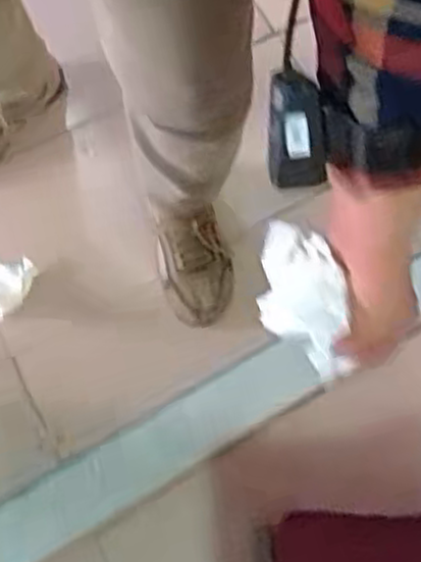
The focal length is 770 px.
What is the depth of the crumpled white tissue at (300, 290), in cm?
52.7
